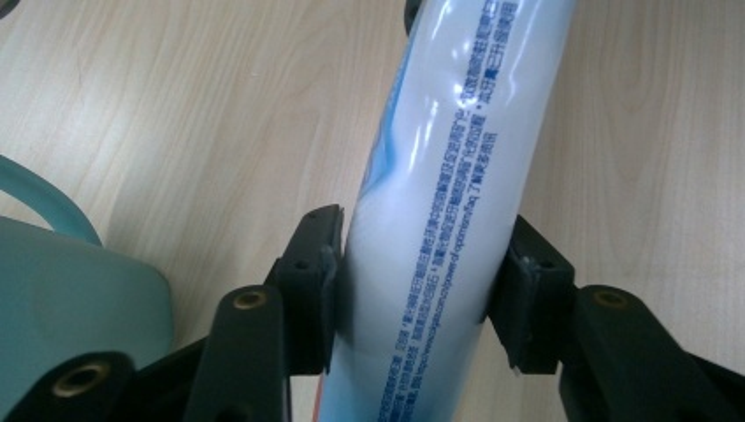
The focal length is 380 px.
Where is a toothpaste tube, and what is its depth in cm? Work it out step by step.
Location: (438, 203)
Edges: (362, 186), (510, 228)
Span in pixels = sqrt((510 - 362)^2 + (228 - 186)^2) = 154 px
Actual span: about 3.1 cm
Distance = focal length * actual span / span in pixels = 380 * 3.1 / 154 = 7.6 cm
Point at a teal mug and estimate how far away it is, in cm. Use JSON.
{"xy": [83, 298], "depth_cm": 14.1}
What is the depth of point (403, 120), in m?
0.07
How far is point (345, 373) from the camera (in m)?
0.08
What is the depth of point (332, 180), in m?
0.20
